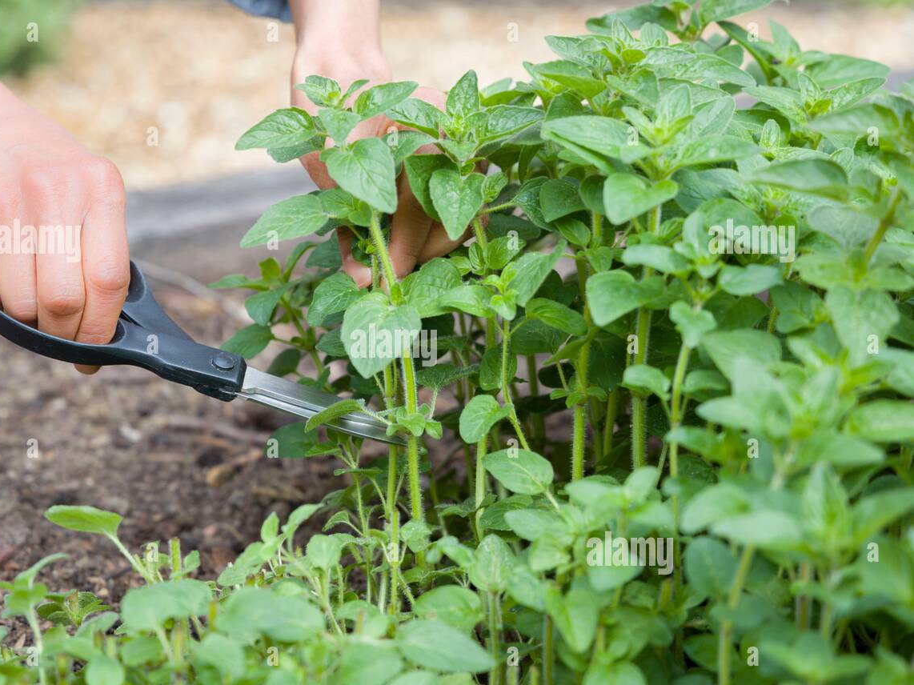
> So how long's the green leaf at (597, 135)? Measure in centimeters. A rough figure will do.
4cm
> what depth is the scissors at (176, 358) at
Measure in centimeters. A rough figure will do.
65cm
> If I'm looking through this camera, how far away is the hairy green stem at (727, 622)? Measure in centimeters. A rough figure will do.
51cm
